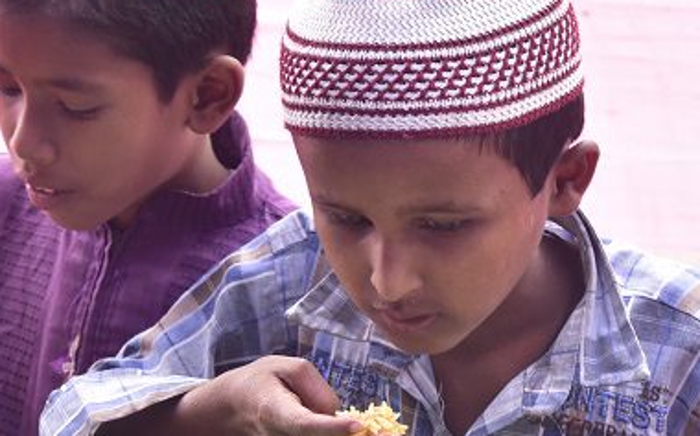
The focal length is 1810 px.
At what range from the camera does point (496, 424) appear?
6.77ft

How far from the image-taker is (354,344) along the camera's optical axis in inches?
86.4

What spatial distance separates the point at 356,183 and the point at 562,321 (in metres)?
0.39

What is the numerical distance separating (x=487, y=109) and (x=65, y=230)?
38.6 inches

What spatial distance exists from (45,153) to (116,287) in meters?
0.33

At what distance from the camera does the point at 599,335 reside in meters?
2.05

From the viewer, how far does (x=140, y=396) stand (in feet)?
6.92

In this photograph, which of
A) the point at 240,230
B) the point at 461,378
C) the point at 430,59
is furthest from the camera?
the point at 240,230

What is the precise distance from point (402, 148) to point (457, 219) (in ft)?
0.34

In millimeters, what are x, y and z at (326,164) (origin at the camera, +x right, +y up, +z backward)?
(-24, 55, -1880)

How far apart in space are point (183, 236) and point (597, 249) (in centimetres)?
65

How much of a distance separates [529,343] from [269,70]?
1.50 m

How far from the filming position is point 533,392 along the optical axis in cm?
205

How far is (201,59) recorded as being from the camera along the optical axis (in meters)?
2.39

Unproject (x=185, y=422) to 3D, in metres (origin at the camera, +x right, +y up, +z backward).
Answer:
(-0.19, -0.23, -2.06)

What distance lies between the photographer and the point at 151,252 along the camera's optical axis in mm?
2511

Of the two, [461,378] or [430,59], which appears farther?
[461,378]

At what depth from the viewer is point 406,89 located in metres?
1.81

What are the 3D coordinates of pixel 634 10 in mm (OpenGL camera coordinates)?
(519, 381, -3336)

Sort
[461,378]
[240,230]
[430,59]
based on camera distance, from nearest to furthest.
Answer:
[430,59] < [461,378] < [240,230]

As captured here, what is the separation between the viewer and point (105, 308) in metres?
2.51

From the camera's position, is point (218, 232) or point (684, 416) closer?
point (684, 416)
